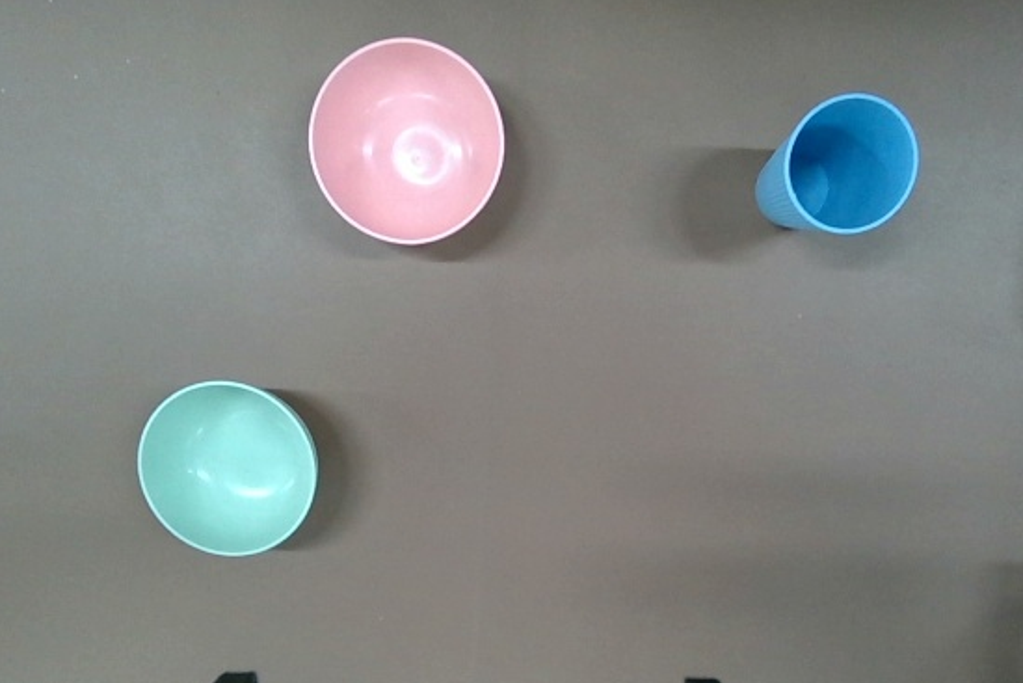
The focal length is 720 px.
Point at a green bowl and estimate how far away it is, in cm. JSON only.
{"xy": [225, 456], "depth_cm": 58.3}
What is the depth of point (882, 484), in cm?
58.3
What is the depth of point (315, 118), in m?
0.493
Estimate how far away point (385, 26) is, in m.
0.532
